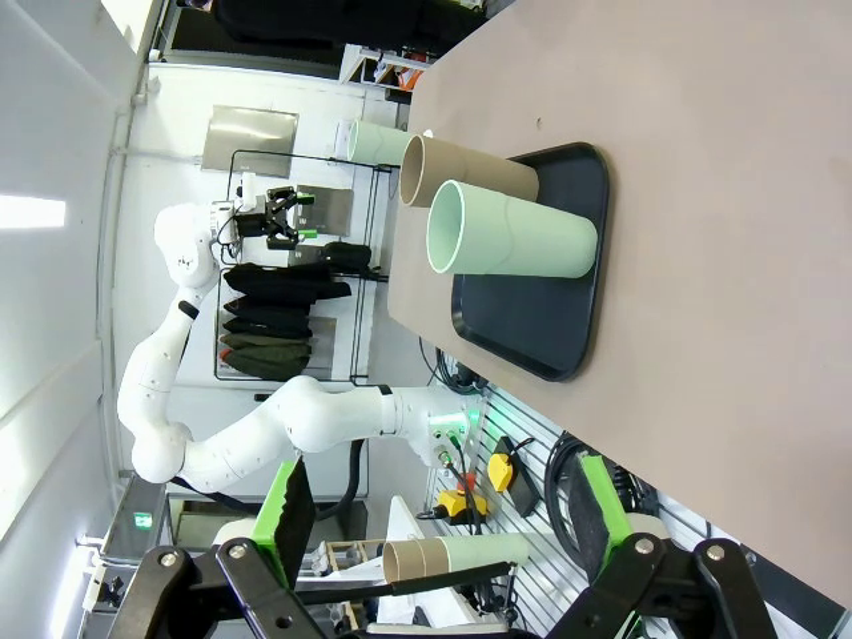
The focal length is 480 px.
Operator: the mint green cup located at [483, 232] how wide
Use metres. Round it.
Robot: Approx. 0.07 meters
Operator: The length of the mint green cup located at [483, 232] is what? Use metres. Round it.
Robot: Approx. 0.17 meters
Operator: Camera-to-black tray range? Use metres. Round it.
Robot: Approx. 0.59 meters
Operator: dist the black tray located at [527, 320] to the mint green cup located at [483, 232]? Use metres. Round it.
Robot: Approx. 0.21 meters
